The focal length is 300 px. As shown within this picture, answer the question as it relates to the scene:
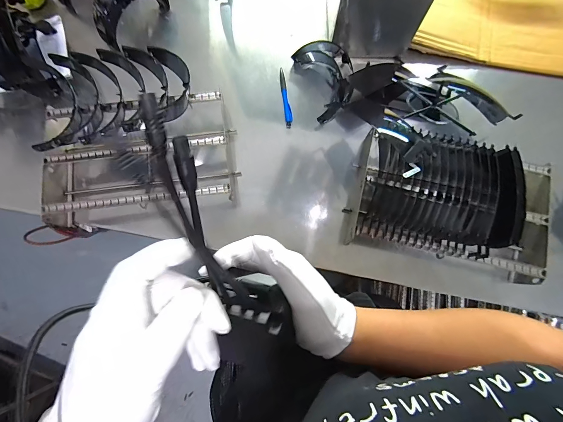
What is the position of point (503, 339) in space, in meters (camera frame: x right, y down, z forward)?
(0.190, 0.110, 0.261)

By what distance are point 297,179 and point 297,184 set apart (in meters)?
0.02

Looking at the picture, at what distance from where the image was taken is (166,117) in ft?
1.65

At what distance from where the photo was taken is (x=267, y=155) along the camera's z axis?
1159 mm

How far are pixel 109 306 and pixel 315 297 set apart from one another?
14.4 centimetres

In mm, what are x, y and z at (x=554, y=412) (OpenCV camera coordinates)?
(149, 110, 166)

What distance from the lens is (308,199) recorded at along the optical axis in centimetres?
121.1

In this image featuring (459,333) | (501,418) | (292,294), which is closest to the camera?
(501,418)

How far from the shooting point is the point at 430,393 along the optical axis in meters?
0.19

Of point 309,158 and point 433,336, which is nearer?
point 433,336

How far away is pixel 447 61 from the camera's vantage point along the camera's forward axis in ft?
2.02

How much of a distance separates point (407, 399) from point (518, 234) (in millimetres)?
351

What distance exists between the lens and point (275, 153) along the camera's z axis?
1.15 metres

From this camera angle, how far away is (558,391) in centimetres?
17.9

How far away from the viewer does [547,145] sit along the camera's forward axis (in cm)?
67.7

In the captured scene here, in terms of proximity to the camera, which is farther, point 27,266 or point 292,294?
point 27,266

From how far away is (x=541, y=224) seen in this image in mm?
493

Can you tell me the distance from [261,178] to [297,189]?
5.93 inches

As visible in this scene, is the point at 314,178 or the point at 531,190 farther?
the point at 314,178

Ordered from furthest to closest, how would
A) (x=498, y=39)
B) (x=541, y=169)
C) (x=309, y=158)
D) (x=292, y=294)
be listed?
(x=309, y=158)
(x=498, y=39)
(x=541, y=169)
(x=292, y=294)

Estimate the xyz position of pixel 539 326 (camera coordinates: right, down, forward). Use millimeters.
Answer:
(235, 105, 276)

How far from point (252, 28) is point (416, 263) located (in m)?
0.66

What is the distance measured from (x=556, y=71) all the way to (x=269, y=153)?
2.687ft
